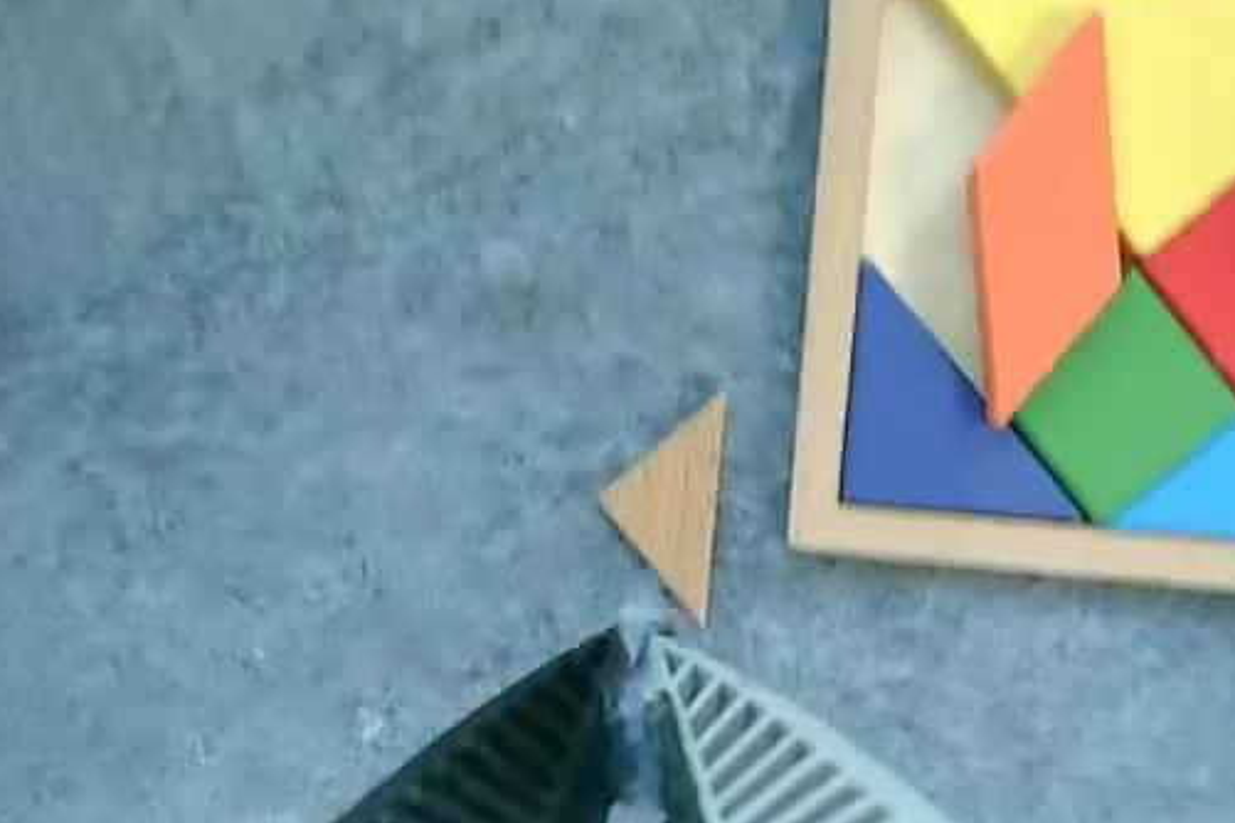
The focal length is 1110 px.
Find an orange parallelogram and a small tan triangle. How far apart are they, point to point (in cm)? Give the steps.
Orange parallelogram: pixel (1043, 220), depth ≈ 20.6 cm
Small tan triangle: pixel (676, 508), depth ≈ 23.2 cm
Difference across the image ≈ 8.7 cm
Depth difference = 23.2 - 20.6 = 2.6 cm
Total distance = √(difference across the image² + depth difference²) = √(8.7² + 2.6²) = 9.1 cm
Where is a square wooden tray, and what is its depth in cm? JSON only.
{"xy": [824, 267], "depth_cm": 21.9}
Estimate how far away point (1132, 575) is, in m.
0.223
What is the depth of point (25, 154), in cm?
23.4
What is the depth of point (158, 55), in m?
0.229
